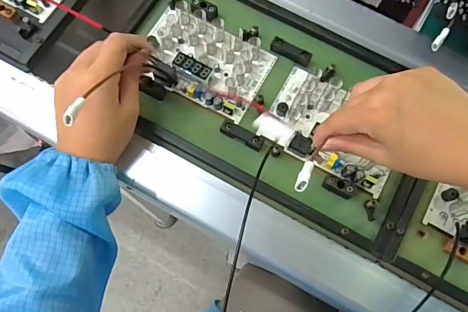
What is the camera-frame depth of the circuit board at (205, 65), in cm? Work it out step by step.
Opposite edges: (150, 30), (260, 88)
Real size parallel to the image plane ≈ 13.4 cm
Size in the image = √((260 - 150)² + (88 - 30)²) = 124 px
Focal length ≈ 390 px
Distance = focal length · real size / size in the image = 390 · 13.4 / 124 = 42.1 cm
